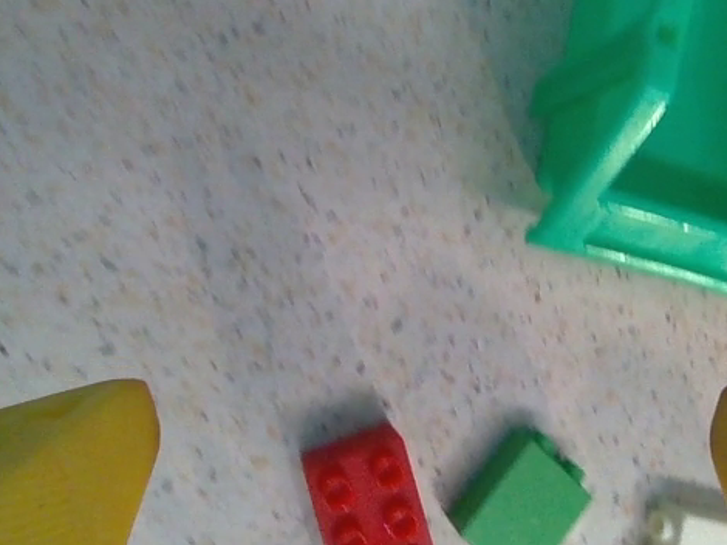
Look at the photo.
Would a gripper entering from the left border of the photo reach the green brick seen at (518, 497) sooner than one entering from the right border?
No.

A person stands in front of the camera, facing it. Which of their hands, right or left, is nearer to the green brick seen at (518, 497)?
Left.

